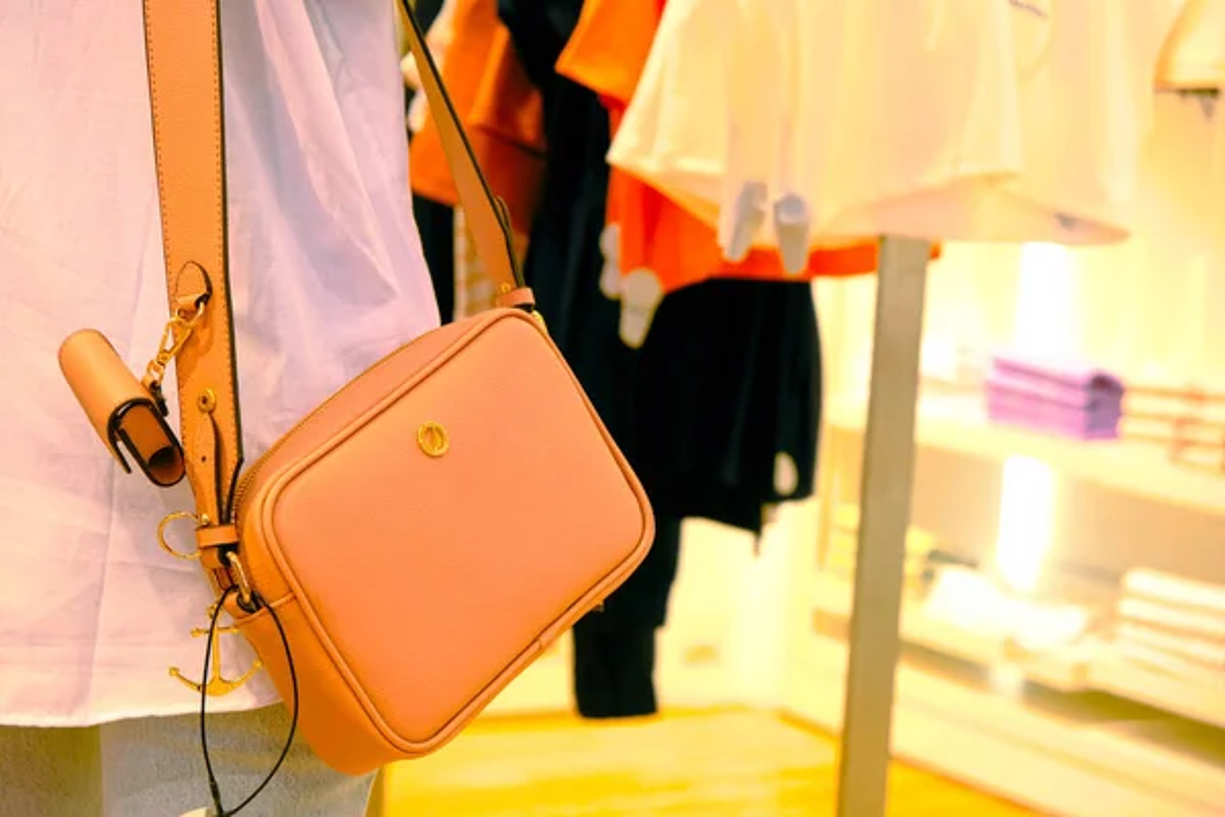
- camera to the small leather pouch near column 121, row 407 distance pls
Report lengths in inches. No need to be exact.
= 32
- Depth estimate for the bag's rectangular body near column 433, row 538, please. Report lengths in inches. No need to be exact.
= 35
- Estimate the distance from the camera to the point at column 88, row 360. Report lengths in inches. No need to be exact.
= 32
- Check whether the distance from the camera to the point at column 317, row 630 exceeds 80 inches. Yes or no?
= no
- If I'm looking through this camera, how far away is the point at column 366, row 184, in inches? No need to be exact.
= 37
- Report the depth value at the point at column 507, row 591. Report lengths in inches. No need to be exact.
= 36
